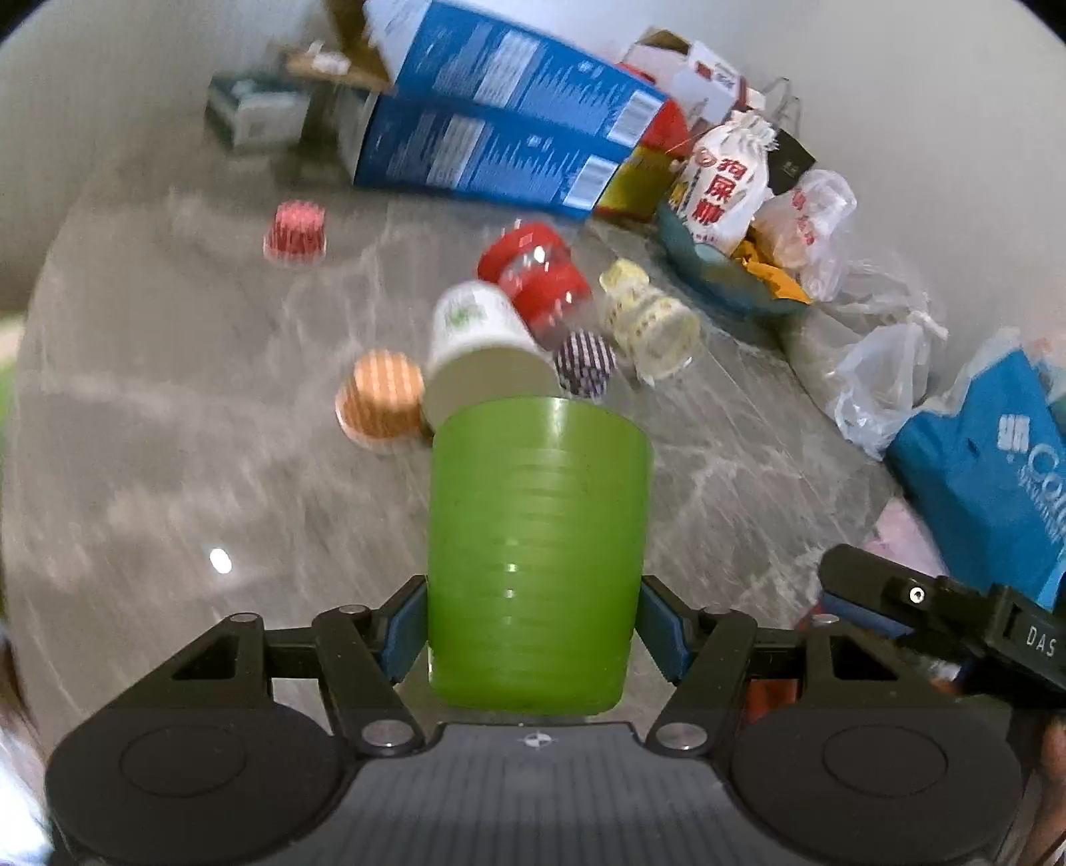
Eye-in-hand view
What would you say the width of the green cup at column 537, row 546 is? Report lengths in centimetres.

Roughly 6.0cm.

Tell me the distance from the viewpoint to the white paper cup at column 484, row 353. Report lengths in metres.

Roughly 0.234m.

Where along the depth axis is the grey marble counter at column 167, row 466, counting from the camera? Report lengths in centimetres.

Roughly 19.0cm.

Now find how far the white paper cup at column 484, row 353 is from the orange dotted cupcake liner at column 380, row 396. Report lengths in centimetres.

Roughly 5.5cm.

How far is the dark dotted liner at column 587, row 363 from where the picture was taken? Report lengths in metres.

Roughly 0.325m.

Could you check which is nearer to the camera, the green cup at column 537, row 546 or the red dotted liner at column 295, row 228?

The green cup.

